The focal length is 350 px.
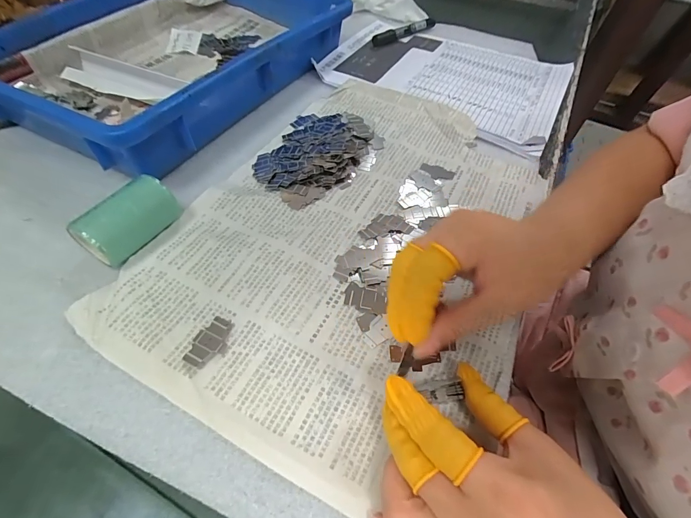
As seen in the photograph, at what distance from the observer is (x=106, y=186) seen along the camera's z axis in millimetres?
308

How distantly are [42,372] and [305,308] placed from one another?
161mm

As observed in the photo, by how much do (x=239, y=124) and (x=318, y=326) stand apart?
9.76 inches

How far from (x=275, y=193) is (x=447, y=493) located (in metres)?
0.25

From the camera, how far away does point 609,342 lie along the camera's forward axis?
0.22 m

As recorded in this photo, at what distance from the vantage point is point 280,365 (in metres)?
0.22

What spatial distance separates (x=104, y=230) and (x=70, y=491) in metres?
0.15

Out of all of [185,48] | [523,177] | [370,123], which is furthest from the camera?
[185,48]

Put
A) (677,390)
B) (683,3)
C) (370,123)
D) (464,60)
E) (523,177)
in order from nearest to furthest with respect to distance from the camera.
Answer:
(677,390) → (523,177) → (370,123) → (464,60) → (683,3)

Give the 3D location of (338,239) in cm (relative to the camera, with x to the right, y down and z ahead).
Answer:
(-0.6, -1.6, 28.7)

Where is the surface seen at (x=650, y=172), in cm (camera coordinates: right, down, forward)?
(21.3, -6.1, 24.3)

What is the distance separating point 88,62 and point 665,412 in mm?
582

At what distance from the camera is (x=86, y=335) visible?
22.3cm

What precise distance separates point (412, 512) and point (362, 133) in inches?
12.84

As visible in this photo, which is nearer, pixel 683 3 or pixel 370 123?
pixel 370 123

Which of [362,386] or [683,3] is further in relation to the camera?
[683,3]

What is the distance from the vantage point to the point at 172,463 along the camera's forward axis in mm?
188

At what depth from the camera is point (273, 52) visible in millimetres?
354

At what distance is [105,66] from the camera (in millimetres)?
390

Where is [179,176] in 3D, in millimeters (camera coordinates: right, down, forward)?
(-154, -76, 321)

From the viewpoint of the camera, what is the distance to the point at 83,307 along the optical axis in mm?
231

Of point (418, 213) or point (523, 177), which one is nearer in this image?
point (418, 213)

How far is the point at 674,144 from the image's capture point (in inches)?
9.94
